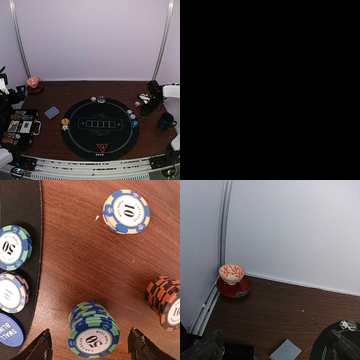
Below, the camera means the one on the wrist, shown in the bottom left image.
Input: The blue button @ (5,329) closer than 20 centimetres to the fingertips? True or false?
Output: True.
